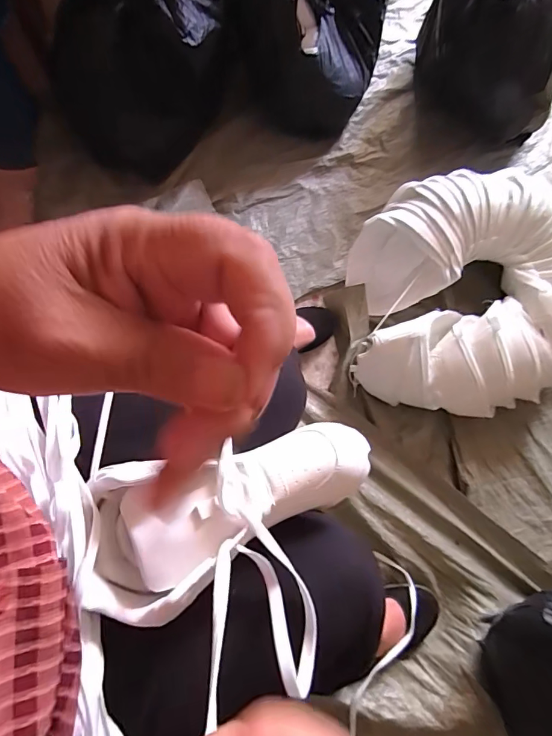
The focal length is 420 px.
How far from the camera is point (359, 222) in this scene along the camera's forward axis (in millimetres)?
992

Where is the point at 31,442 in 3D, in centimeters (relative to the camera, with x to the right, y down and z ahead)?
(-19.4, 5.8, 32.0)

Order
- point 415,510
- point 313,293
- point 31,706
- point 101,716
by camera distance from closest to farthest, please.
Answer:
point 31,706
point 101,716
point 415,510
point 313,293

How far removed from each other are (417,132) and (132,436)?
109.6 cm

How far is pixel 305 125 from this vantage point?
3.302 feet

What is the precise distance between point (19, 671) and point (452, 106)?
4.219ft

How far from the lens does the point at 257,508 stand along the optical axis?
1.017ft

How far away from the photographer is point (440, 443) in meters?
0.857

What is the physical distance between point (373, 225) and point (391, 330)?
8.89 inches

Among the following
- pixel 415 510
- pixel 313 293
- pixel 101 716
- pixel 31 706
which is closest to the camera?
pixel 31 706

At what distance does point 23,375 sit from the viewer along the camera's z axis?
0.398ft

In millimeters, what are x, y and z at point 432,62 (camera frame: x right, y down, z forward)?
(369, -735, 1011)

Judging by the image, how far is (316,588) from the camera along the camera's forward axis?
33.0cm

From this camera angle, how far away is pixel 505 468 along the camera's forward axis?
875 millimetres

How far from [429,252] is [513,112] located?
0.451 meters

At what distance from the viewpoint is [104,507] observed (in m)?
0.335

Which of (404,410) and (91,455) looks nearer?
(91,455)

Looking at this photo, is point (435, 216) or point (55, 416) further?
point (435, 216)

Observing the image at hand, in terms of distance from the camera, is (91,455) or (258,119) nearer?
(91,455)

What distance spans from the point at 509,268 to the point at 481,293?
4.03 inches

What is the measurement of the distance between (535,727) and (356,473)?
0.640 meters

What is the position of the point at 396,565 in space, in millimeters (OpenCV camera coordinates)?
(204, 341, 794)

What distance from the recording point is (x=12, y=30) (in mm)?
727
